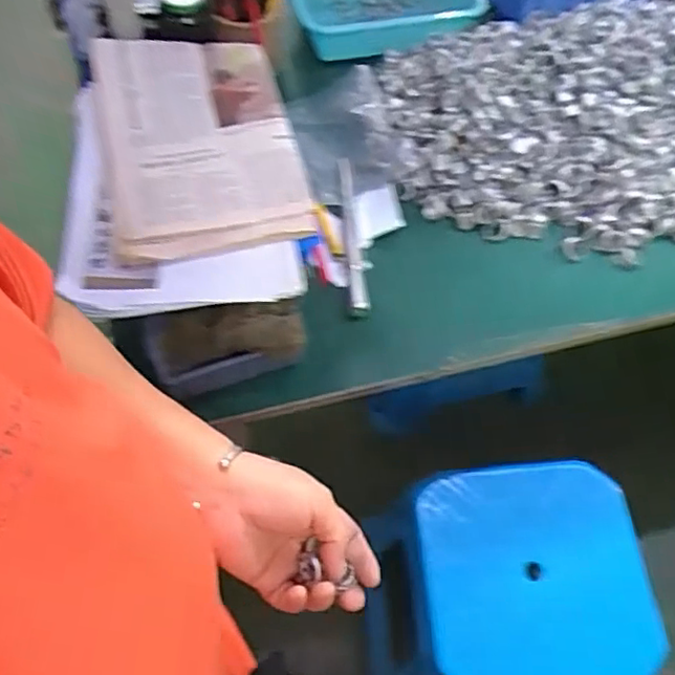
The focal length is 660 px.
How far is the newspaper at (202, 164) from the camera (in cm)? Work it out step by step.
Edge pixels: (101, 149), (299, 151)
Real size ≈ 23.1 cm
Size in pixels = √((299 - 101)² + (151 - 149)²) = 198 px
Distance from the camera = focal length · real size / size in pixels = 660 · 23.1 / 198 = 77.0 cm
